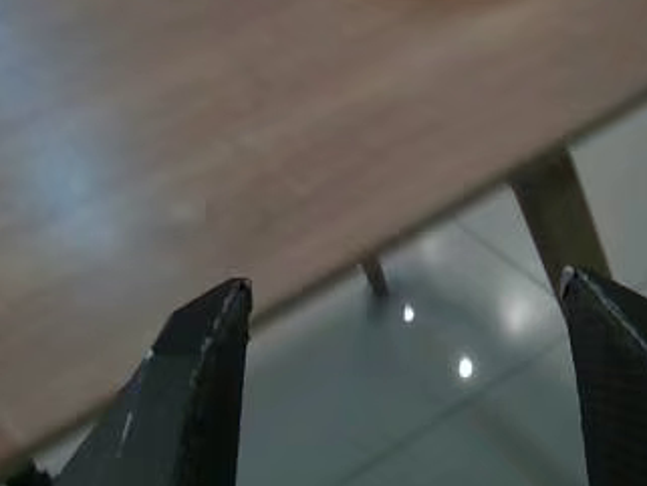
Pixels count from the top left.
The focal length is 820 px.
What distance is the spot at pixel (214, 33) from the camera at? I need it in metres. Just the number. 0.516
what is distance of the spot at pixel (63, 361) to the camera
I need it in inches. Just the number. 12.7
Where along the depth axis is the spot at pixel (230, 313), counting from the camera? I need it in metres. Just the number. 0.095
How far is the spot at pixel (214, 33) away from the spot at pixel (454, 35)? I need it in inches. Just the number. 6.2
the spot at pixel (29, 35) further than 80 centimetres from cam no
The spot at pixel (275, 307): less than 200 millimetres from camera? no
